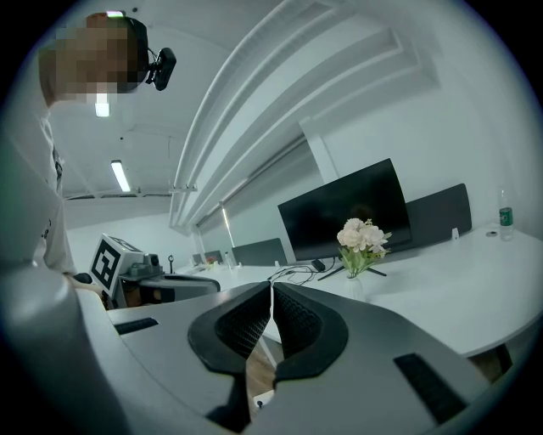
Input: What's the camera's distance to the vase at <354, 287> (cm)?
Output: 31.3 centimetres
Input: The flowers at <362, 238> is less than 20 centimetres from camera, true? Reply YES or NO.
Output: NO
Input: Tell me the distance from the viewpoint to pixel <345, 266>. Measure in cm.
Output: 34.7 centimetres
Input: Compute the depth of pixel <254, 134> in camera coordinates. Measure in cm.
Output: 106.7 centimetres
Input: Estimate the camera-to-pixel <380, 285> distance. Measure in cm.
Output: 36.9 centimetres
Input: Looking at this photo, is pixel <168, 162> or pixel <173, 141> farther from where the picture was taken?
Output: pixel <168, 162>
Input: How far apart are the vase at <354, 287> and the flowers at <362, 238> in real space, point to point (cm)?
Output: 16.0 centimetres
